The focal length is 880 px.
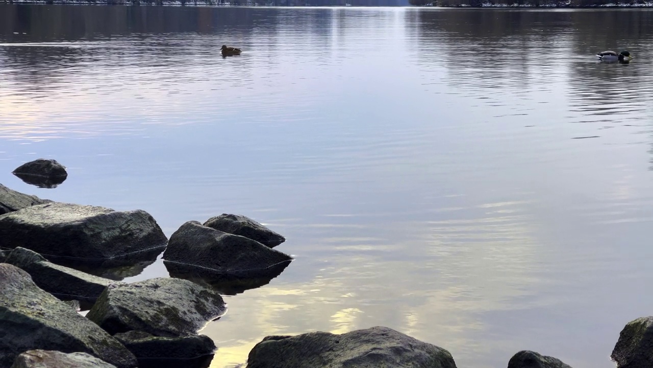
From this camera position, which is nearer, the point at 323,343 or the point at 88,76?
the point at 323,343

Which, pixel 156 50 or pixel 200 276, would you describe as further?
pixel 156 50

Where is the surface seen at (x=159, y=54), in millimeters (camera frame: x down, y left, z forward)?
(-8603, 11158, 58688)

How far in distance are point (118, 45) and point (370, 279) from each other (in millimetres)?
59477

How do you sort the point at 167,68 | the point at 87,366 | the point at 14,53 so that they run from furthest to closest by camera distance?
the point at 14,53
the point at 167,68
the point at 87,366

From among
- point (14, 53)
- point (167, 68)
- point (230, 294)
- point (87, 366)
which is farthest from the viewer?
point (14, 53)

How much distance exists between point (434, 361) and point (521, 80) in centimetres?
3284

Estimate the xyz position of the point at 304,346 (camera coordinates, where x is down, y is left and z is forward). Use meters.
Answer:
(1.76, 0.24, 9.52)

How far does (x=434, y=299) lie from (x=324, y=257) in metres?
2.60

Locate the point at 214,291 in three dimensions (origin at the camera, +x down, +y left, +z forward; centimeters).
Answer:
(151, 158, 1234)

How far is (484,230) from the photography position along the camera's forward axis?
15656 millimetres

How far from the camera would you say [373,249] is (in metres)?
14.8

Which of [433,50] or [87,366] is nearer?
[87,366]

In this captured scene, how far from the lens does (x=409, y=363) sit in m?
8.80

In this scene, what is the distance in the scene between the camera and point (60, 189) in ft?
63.7

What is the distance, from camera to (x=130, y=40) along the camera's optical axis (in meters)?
77.6

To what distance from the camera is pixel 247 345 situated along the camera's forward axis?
10859mm

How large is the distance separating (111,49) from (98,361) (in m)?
58.2

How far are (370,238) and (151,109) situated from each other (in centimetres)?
1758

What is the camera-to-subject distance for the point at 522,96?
3438cm

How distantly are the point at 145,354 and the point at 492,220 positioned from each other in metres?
8.05

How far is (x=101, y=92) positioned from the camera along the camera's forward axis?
119ft

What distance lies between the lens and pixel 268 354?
31.9 feet
